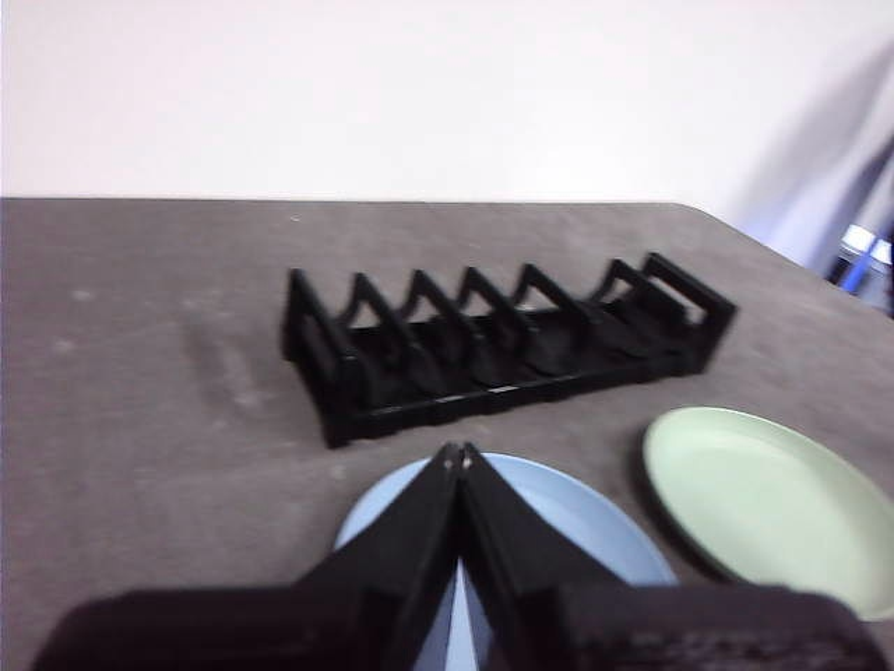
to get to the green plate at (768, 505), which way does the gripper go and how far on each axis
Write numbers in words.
right by nine inches, down by nine inches, forward by twelve inches
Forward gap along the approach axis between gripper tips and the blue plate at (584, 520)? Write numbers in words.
nine inches
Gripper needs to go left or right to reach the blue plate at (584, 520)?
right
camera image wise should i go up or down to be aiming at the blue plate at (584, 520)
down
